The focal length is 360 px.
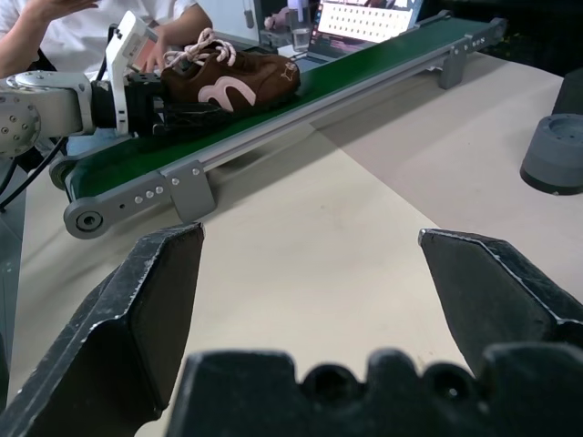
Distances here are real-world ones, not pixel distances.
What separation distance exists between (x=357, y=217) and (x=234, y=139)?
15.4cm

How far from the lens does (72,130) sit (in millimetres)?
354

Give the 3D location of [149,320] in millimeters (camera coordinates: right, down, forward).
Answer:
(-24, 18, 64)

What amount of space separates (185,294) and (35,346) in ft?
1.053

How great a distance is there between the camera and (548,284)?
0.214ft

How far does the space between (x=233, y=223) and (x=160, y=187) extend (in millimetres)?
91

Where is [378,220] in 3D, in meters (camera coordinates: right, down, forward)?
(0.096, 0.002, 0.377)

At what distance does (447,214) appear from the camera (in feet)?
1.218

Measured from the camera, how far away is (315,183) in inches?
17.26

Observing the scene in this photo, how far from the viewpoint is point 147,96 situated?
1.210 feet

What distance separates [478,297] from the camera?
0.253 ft

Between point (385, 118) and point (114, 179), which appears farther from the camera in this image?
point (385, 118)

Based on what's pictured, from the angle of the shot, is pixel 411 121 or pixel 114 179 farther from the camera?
pixel 411 121

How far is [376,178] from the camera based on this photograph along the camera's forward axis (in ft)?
1.416

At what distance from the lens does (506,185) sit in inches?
15.49

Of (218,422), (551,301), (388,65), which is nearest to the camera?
(218,422)

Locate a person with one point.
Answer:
[64,24]

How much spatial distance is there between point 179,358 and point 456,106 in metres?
0.565
